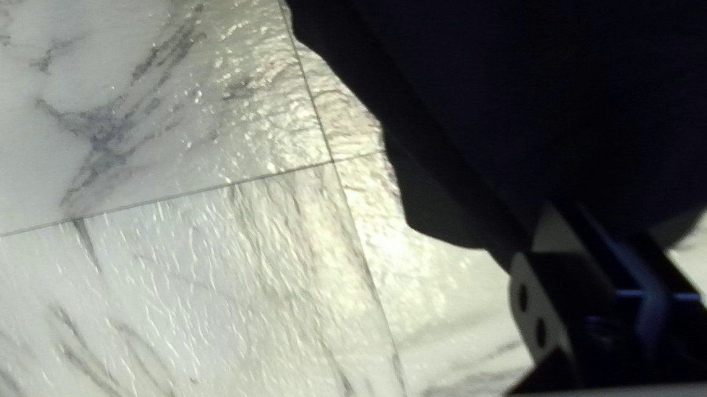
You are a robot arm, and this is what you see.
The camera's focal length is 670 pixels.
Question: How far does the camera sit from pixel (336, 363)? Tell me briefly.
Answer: Roughly 30.0 cm from the viewpoint.

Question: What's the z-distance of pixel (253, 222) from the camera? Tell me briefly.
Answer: Maybe 27.8 cm.

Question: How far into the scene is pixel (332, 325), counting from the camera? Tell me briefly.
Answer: Maybe 29.2 cm.

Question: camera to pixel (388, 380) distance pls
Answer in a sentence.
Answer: The camera is 29.7 cm from pixel (388, 380).

